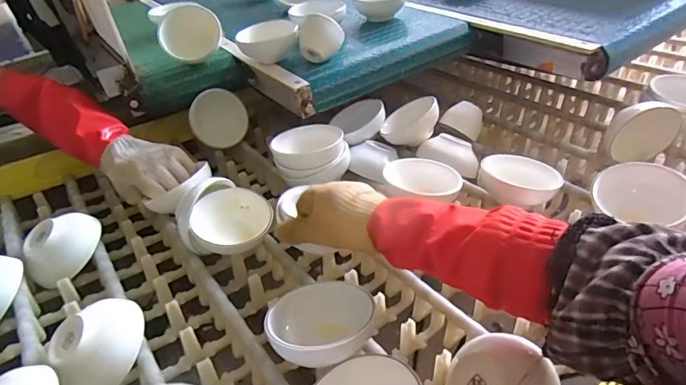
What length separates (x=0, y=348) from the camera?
1.856 feet

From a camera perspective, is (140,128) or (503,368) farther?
(140,128)

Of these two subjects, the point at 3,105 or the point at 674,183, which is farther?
the point at 3,105

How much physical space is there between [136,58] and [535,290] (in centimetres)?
92.0

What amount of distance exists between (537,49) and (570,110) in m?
0.248

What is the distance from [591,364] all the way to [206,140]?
72.7 centimetres

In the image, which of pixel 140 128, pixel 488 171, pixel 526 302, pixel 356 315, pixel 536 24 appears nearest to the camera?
pixel 526 302

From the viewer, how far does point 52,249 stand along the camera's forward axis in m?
0.641

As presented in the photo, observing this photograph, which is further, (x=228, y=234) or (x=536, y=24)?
(x=536, y=24)

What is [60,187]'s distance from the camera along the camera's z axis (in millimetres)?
831

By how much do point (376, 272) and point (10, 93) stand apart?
2.251 ft

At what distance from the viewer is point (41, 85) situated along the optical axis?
75.0 cm

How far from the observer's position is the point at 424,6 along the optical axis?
38.40 inches

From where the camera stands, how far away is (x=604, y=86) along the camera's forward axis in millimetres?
921

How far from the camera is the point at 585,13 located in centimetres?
79.3

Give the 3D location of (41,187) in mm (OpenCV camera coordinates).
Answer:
(-564, -9, 823)

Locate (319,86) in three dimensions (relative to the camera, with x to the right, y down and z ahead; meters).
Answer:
(-0.040, -0.182, 0.736)

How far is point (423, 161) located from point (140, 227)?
0.507 meters

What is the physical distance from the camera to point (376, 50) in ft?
2.614

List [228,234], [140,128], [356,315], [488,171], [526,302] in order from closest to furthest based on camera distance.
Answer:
[526,302] → [356,315] → [488,171] → [228,234] → [140,128]

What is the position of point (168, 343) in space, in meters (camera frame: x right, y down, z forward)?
(-0.225, 0.195, 0.567)

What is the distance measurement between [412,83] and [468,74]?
14.2 centimetres

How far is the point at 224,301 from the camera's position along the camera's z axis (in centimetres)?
55.8
